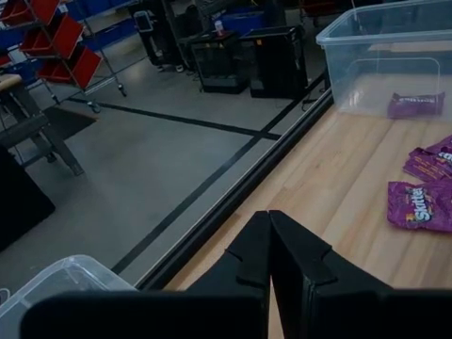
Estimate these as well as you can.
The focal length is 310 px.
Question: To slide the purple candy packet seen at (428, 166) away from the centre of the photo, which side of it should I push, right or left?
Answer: Left

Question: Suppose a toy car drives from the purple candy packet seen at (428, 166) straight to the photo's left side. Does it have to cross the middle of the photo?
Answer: Yes

